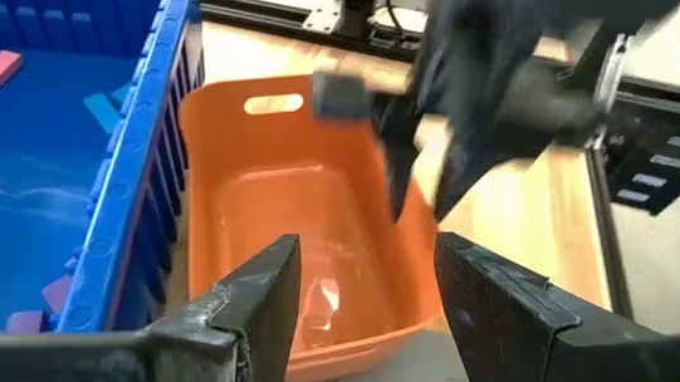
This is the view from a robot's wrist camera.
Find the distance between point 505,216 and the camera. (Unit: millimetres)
470 millimetres.
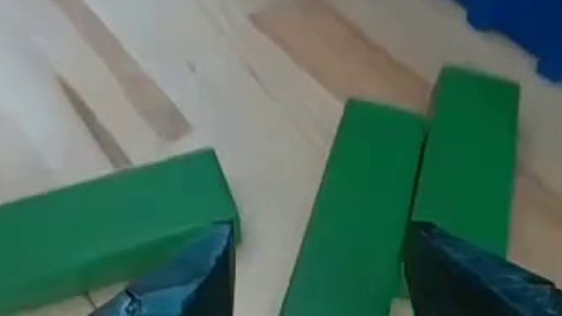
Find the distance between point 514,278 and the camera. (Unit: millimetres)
78 millimetres.
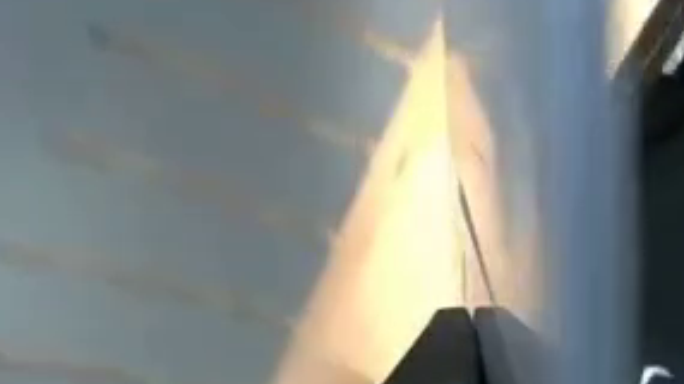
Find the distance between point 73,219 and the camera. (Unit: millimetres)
224 millimetres.
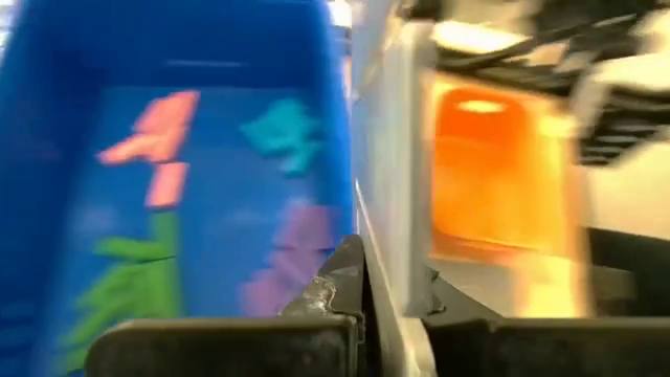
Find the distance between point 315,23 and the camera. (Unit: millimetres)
524 millimetres.
